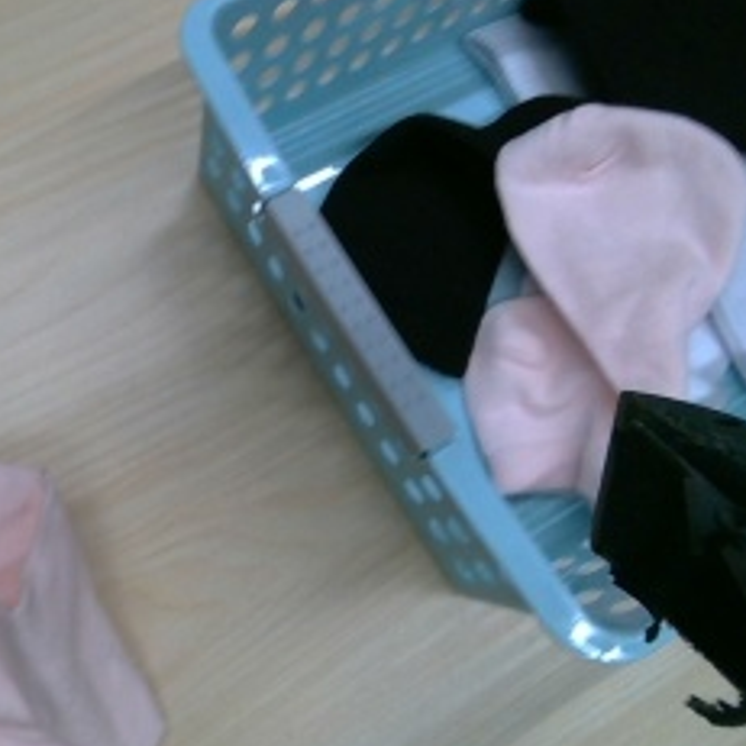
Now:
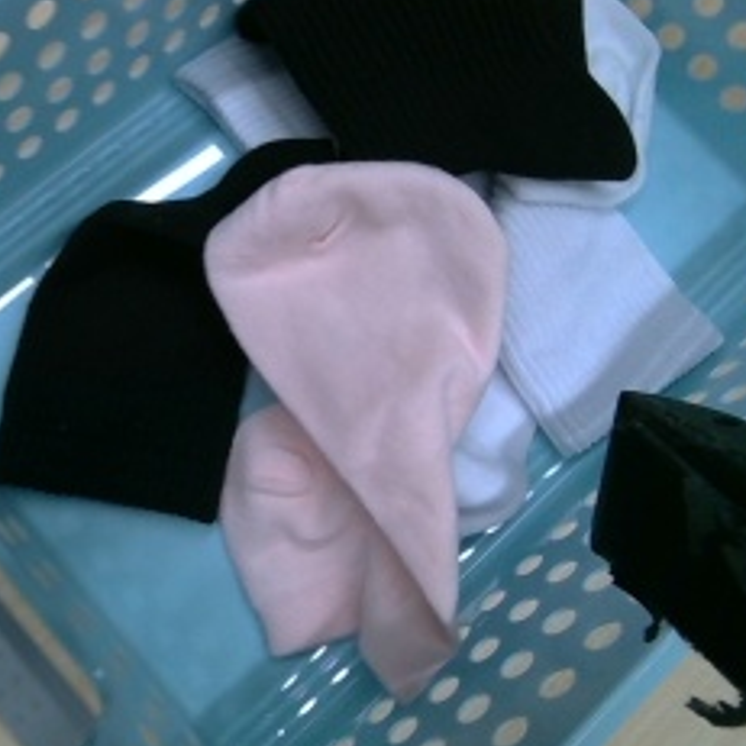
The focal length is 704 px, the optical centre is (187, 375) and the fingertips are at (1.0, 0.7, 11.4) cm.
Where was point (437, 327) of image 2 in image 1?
[681, 247]
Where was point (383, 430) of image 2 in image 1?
[631, 314]
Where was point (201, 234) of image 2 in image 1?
[493, 148]
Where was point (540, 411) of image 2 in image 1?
[738, 348]
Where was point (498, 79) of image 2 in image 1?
out of view
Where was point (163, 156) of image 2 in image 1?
[444, 97]
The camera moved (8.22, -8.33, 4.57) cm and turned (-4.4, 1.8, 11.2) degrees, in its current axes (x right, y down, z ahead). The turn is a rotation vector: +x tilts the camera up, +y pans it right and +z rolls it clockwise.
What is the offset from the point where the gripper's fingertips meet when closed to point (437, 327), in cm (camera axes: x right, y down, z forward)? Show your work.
In image 1: (681, 247)
Lens distortion: small
Without the rotation = (681, 247) rotated by (4.4, -1.8, -11.2) degrees = (620, 102)
Parallax in y = 102 − 327 = -225 px
Pixels from centre = 102 − 375 = -273 px
Depth = (focal length × move down − pixels from centre × move ahead) ÷ parallax = (704 × (-8.33) − (-273) × 4.57) ÷ (-225) = (-5864.32 − (-1247.61)) ÷ (-225) = -4616.71 ÷ (-225) = 20.5 cm
Right of the camera = (x − centre x) × depth ÷ focal length = (437 − 187) × 20.5 ÷ 704 = 7.3 cm
Down from the camera = (y − centre y) × depth ÷ focal length = (327 − 375) × 20.5 ÷ 704 = -1.4 cm
From the fingertips = (right, down, depth) − fingertips = (7.3, -1.4, 20.5) − (1.0, 0.7, 11.4) = (6.3, -2.1, 9.1) cm
Between the fingers? no
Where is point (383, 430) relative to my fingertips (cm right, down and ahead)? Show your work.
In image 1: (631, 314)
Lens distortion: small
Without the rotation = (631, 314) rotated by (4.4, -1.8, -11.2) degrees = (582, 178)
Parallax in y = 178 − 430 = -252 px
Pixels from centre = 178 − 375 = -197 px
Depth = (focal length × move down − pixels from centre × move ahead) ÷ parallax = (704 × (-8.33) − (-197) × 4.57) ÷ (-252) = (-5864.32 − (-900.29)) ÷ (-252) = -4964.03 ÷ (-252) = 19.7 cm
Right of the camera = (x − centre x) × depth ÷ focal length = (383 − 187) × 19.7 ÷ 704 = 5.5 cm
Down from the camera = (y − centre y) × depth ÷ focal length = (430 − 375) × 19.7 ÷ 704 = 1.5 cm
From the fingertips = (right, down, depth) − fingertips = (5.5, 1.5, 19.7) − (1.0, 0.7, 11.4) = (4.5, 0.8, 8.3) cm
Between the fingers? no
